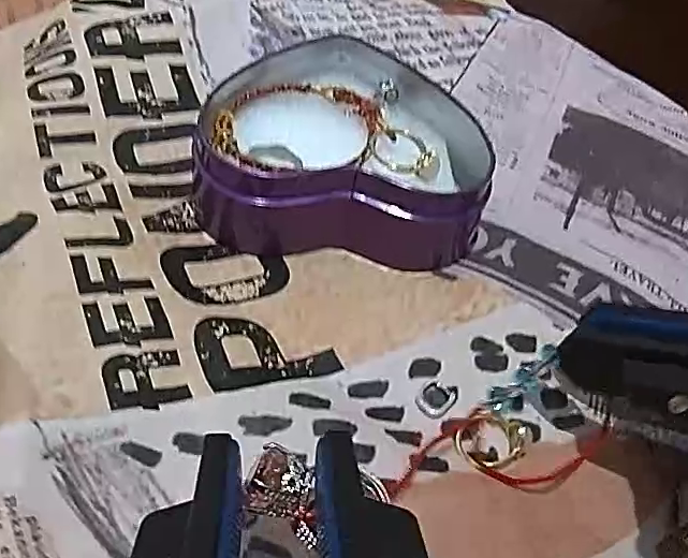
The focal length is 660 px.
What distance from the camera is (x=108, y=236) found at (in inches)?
7.66

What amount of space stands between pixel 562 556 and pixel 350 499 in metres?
0.080

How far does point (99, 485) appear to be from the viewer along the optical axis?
0.140 meters

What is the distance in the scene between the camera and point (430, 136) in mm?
232

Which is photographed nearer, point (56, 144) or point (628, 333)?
point (628, 333)

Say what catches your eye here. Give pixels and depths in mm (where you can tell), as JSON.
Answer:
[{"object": "gold heart ring", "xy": [491, 440]}, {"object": "silver trinket", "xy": [281, 483], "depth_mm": 153}, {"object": "gold chain", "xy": [281, 102]}, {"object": "purple heart-shaped tin", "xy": [346, 215], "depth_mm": 209}, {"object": "small silver ring", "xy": [434, 397]}]

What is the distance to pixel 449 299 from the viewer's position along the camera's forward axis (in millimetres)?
212

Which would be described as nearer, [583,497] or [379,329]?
[583,497]

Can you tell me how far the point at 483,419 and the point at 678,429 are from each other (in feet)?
0.192

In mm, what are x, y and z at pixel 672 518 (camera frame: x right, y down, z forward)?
(92, 65, 158)

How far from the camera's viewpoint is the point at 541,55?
1.115 ft

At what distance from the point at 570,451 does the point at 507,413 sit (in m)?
0.022

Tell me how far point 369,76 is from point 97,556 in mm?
199

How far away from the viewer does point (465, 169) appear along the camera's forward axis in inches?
8.64

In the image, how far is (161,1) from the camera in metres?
0.327

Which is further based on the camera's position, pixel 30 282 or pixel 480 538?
pixel 30 282

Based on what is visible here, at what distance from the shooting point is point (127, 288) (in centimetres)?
18.3

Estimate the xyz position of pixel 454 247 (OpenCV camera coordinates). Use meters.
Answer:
(0.037, -0.011, 0.218)
